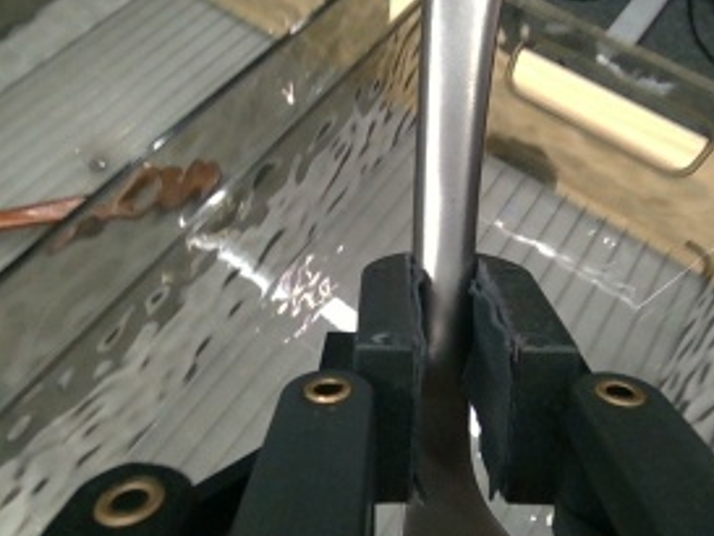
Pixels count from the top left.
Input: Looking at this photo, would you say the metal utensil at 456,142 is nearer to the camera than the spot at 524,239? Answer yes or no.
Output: yes
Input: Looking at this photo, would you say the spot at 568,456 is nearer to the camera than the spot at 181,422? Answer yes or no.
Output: yes
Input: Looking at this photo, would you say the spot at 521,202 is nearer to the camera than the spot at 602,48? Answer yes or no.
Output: no
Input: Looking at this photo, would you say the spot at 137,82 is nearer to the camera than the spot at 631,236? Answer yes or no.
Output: no
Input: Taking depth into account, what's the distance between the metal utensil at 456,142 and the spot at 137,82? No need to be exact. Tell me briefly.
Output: The distance is about 10 inches.
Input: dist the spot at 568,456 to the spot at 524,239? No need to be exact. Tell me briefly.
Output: Best guess: 7 inches.
